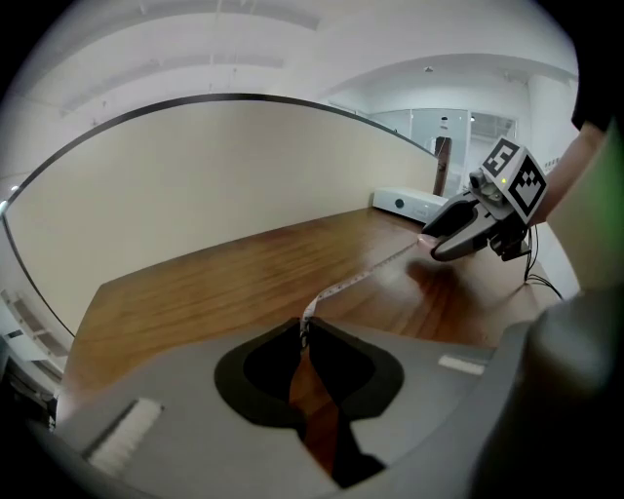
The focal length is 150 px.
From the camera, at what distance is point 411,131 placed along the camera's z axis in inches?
94.00

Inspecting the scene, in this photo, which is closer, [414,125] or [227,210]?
[227,210]

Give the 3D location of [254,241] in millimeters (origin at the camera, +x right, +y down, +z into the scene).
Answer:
(-100, -9, 264)

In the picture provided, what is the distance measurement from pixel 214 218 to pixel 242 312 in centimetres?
18.0

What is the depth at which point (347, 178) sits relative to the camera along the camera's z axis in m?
0.361

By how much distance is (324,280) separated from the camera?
0.588ft

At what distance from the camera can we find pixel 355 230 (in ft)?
0.993

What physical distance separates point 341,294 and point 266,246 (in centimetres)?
15.3

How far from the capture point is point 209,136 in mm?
172

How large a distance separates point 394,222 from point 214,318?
408 millimetres

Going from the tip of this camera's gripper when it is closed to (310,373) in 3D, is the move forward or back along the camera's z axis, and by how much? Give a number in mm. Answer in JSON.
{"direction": "back", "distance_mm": 19}

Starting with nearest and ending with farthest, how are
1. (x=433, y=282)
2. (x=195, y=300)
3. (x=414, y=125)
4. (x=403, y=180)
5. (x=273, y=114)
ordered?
(x=195, y=300) → (x=433, y=282) → (x=273, y=114) → (x=403, y=180) → (x=414, y=125)

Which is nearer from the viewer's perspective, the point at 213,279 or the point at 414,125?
the point at 213,279

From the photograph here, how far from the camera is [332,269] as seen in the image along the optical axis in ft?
0.646

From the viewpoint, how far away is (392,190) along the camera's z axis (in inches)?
15.32

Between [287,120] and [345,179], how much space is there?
0.202 m

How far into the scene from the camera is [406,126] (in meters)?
2.441

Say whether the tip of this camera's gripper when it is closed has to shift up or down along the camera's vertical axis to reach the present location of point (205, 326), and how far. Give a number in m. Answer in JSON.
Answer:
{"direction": "down", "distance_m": 0.028}

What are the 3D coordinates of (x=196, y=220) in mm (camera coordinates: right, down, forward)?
(-193, -43, 215)

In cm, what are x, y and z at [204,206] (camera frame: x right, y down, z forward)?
(-17.7, -6.8, 21.5)

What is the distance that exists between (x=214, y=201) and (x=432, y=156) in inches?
41.85

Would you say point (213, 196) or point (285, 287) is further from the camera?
point (213, 196)

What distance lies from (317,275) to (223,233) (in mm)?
192

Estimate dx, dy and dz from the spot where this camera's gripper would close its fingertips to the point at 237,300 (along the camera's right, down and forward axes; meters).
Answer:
(-0.088, 0.008, 0.040)

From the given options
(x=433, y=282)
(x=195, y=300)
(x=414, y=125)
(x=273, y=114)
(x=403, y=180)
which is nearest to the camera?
(x=195, y=300)

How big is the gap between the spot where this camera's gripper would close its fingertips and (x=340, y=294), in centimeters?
5.7

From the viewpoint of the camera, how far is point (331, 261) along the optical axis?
8.35 inches
